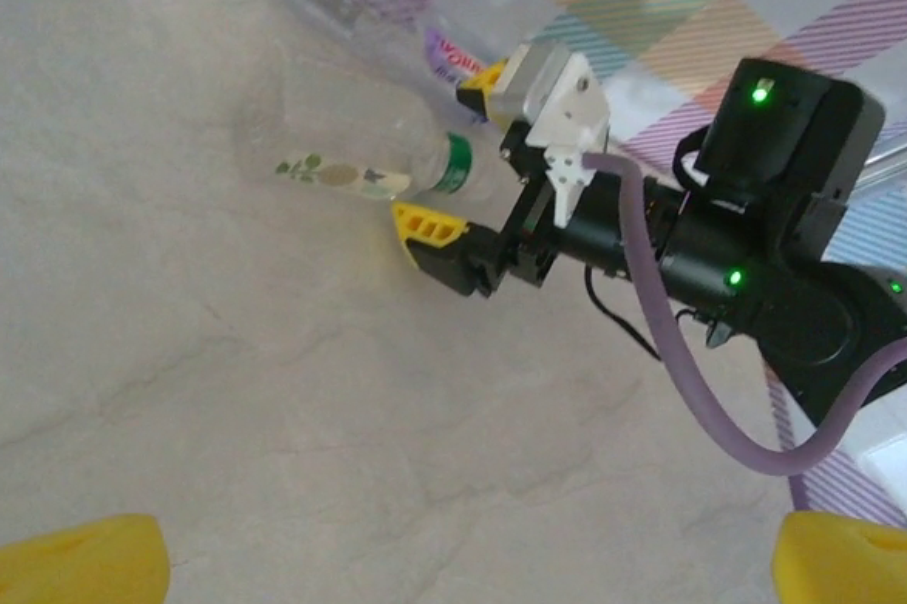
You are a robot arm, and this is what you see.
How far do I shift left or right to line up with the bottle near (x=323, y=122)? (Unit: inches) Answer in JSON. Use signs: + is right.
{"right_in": -2.8}
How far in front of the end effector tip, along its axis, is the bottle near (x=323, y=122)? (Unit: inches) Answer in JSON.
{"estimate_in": 10.0}
